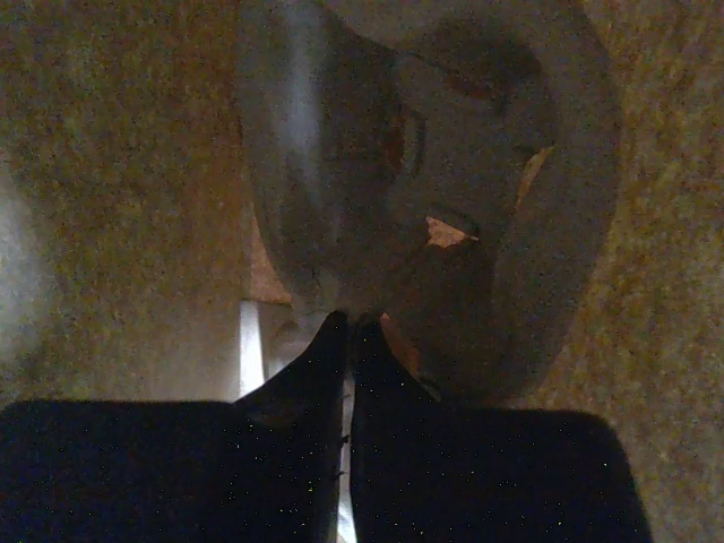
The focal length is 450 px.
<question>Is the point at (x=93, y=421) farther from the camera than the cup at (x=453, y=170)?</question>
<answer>No.</answer>
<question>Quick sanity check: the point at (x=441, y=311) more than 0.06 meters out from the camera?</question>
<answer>Yes.</answer>
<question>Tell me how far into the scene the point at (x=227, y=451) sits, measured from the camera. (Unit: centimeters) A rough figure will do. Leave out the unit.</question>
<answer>3</answer>
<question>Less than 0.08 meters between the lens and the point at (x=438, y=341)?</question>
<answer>No.</answer>
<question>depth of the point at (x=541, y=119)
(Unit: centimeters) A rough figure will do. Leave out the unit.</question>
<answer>10</answer>
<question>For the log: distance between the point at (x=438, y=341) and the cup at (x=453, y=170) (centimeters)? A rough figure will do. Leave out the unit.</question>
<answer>5</answer>
